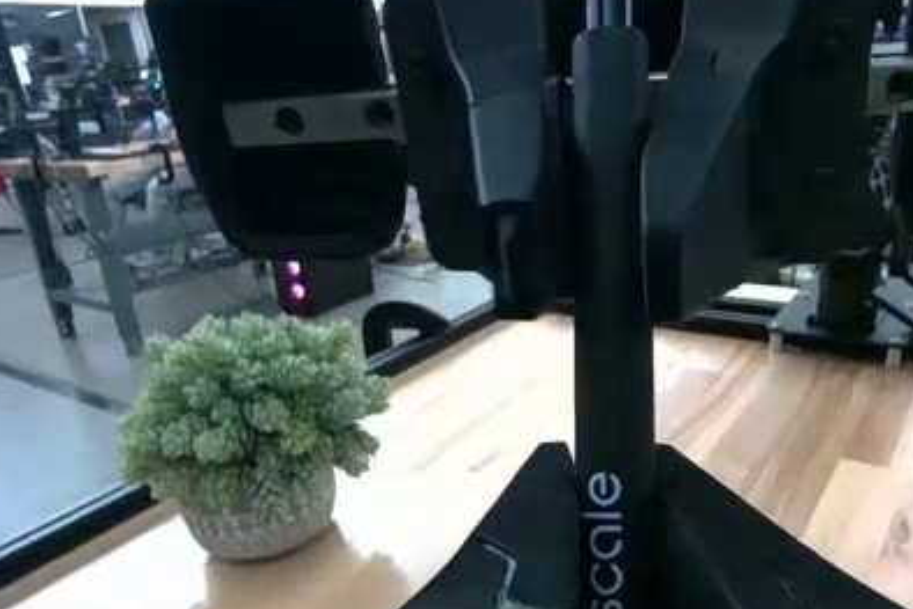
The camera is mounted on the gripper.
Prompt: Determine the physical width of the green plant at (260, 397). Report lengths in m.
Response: 0.129 metres

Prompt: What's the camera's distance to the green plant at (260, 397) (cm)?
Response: 41.3 centimetres

